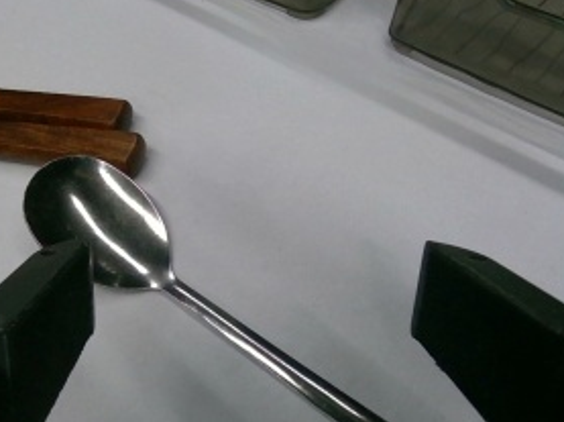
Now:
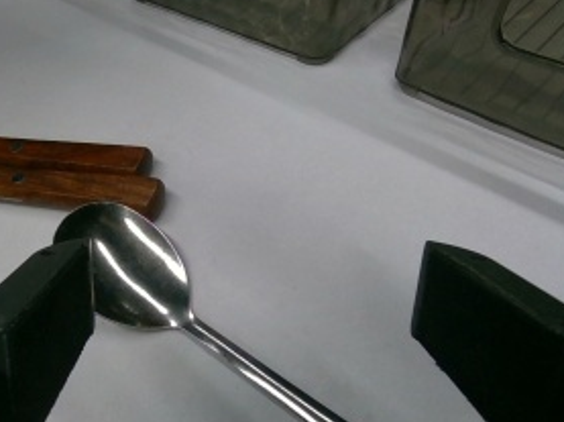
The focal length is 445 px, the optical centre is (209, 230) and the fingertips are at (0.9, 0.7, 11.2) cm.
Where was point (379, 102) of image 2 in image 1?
[371, 60]
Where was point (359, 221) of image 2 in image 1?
[349, 182]
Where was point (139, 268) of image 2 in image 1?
[117, 226]
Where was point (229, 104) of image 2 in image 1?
[213, 58]
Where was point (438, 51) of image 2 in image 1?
[436, 6]
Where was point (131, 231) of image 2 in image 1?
[109, 187]
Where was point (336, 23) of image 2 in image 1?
out of view
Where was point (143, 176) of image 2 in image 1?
[122, 130]
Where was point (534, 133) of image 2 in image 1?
[527, 95]
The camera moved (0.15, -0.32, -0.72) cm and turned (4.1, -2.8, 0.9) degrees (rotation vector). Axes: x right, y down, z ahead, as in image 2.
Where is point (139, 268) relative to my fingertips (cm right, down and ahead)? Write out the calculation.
Match in image 1: (117, 226)
Lens distortion: small
Without the rotation = (117, 226) rotated by (-4.1, 2.8, -0.9) degrees = (140, 259)
Parallax in y = 259 − 268 = -9 px, too small to triangulate
Estimated depth ≈ 14.4 cm
Right of the camera = (x − centre x) × depth ÷ focal length = (139 − 209) × 14.4 ÷ 445 = -2.3 cm
Down from the camera = (y − centre y) × depth ÷ focal length = (268 − 230) × 14.4 ÷ 445 = 1.2 cm
From the fingertips = (right, down, depth) − fingertips = (-2.3, 1.2, 14.4) − (0.9, 0.7, 11.2) = (-3.2, 0.5, 3.2) cm
Is that point where the fingertips would close? no
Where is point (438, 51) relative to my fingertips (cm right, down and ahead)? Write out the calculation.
Match in image 1: (436, 6)
Lens distortion: small, but the shift is too small to rely on once the turn is undone
Estimated depth ≈ 17.1 cm
Right of the camera = (x − centre x) × depth ÷ focal length = (438 − 209) × 17.1 ÷ 445 = 8.8 cm
Down from the camera = (y − centre y) × depth ÷ focal length = (51 − 230) × 17.1 ÷ 445 = -6.9 cm
From the fingertips = (right, down, depth) − fingertips = (8.8, -6.9, 17.1) − (0.9, 0.7, 11.2) = (7.9, -7.6, 5.9) cm
Is that point where the fingertips would close? no
